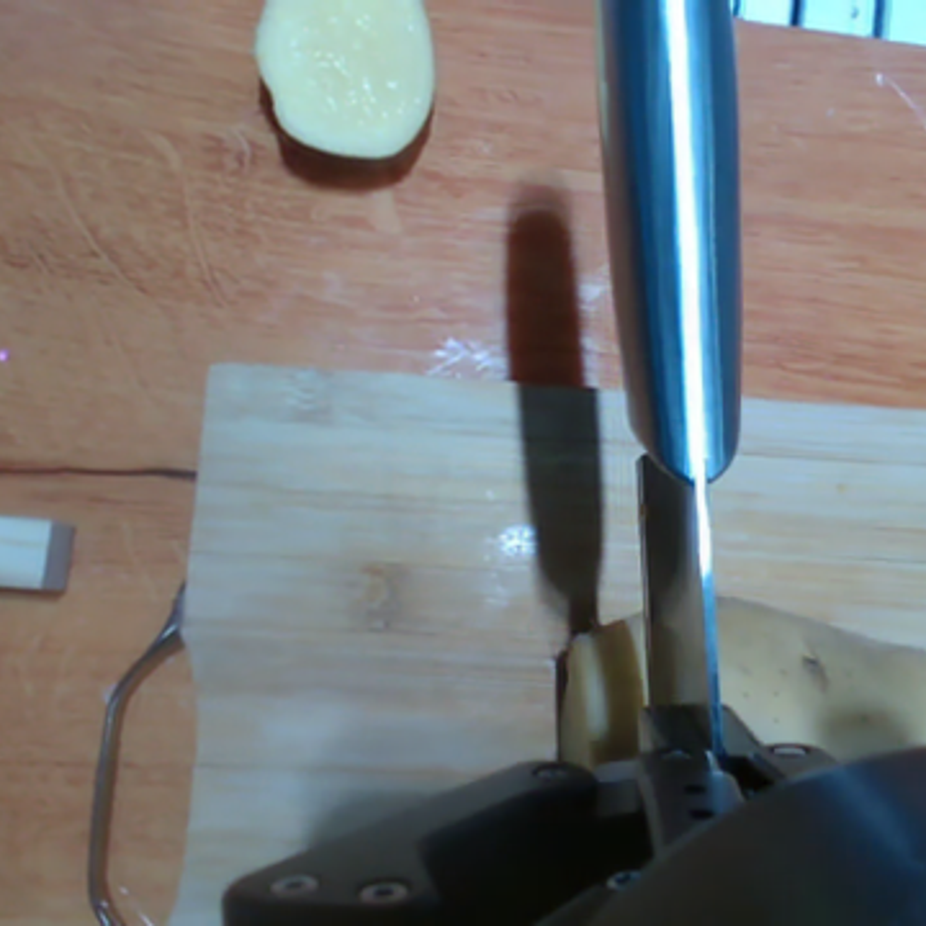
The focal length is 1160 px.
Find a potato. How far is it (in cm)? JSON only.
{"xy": [348, 55], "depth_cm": 34.1}
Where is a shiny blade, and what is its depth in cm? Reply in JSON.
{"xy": [677, 569], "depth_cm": 18.7}
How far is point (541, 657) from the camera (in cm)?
32.4
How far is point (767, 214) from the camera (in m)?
0.363
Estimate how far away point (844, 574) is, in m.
0.332
